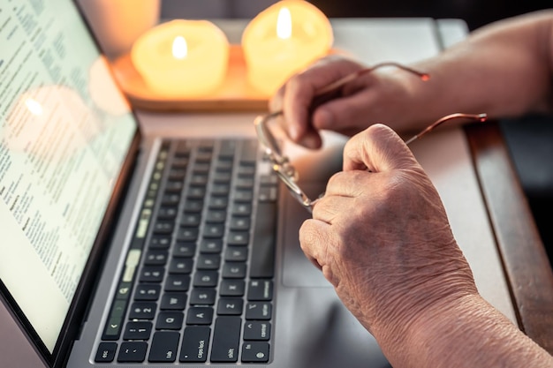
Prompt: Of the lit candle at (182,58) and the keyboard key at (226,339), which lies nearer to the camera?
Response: The keyboard key.

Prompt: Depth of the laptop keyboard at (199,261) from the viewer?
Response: 25.8 in.

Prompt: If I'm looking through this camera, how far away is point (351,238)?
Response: 22.4 in.

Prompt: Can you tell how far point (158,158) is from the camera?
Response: 29.3 in.

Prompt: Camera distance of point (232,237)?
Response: 26.6 in.

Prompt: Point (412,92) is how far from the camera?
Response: 29.0 in.

